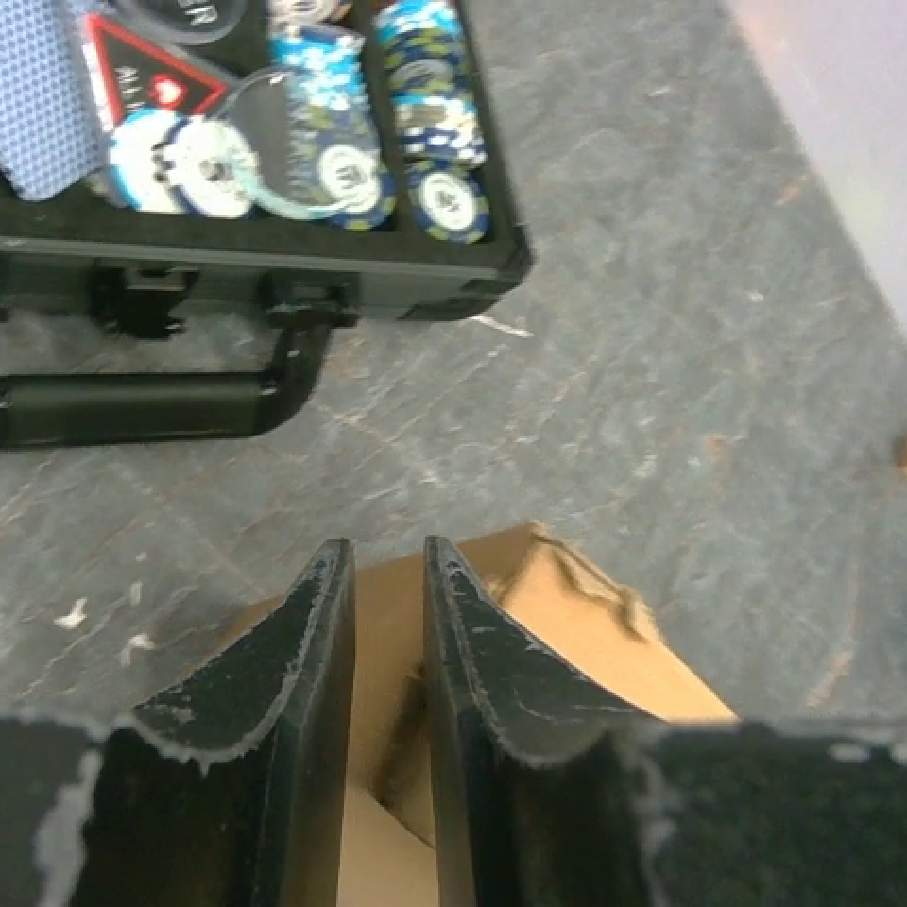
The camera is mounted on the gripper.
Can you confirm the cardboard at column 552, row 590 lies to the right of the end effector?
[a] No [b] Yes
[b]

